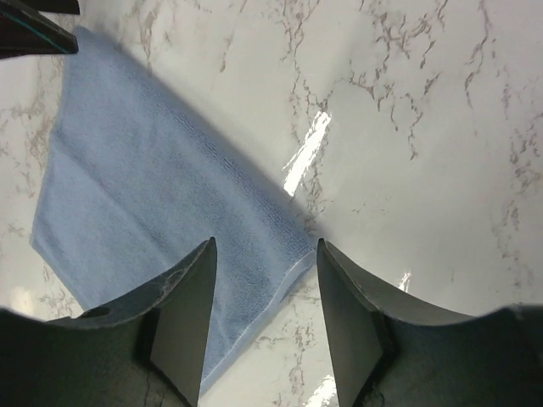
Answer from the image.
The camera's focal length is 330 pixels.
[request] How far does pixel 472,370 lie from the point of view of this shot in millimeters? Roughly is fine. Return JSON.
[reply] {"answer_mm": 41}
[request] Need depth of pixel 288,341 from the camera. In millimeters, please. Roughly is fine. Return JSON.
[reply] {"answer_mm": 222}
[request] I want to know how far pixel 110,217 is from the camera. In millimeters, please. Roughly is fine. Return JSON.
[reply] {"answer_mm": 293}
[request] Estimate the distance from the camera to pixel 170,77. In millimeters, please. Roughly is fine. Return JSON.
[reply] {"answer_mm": 232}
